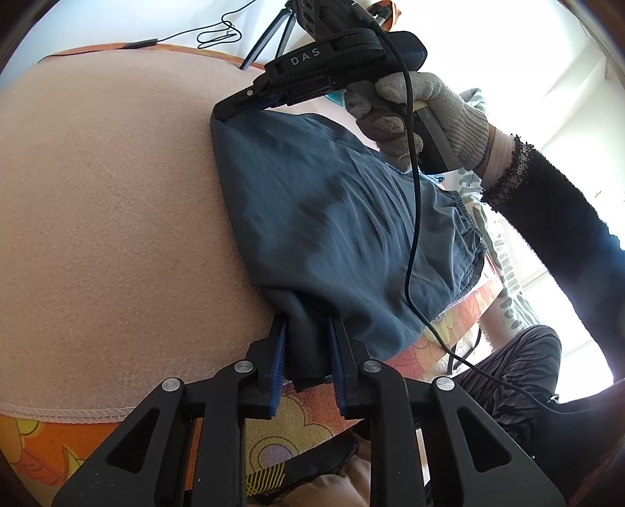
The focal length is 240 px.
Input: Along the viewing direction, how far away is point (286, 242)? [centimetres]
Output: 15.2
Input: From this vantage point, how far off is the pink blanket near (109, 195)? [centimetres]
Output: 11.0
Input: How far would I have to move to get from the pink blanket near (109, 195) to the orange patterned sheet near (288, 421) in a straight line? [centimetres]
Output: 17.1
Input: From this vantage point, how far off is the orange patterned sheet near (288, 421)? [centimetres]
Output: 10.4
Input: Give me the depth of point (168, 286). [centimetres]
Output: 10.9
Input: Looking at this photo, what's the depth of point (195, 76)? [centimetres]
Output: 23.8
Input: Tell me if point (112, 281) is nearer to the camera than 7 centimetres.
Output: no
